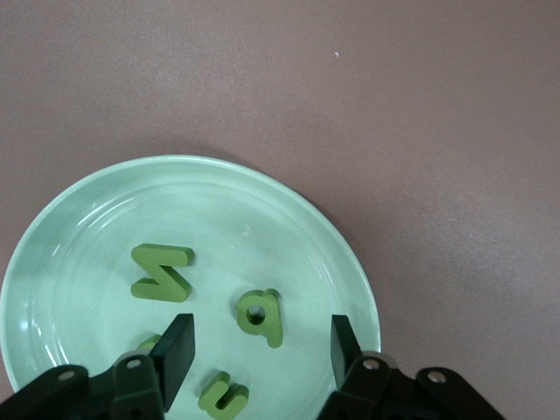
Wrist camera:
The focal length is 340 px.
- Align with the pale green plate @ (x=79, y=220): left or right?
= left
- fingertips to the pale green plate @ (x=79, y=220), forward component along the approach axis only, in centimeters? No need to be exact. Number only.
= 2
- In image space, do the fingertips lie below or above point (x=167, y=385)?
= above
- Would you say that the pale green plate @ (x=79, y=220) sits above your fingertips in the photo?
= yes
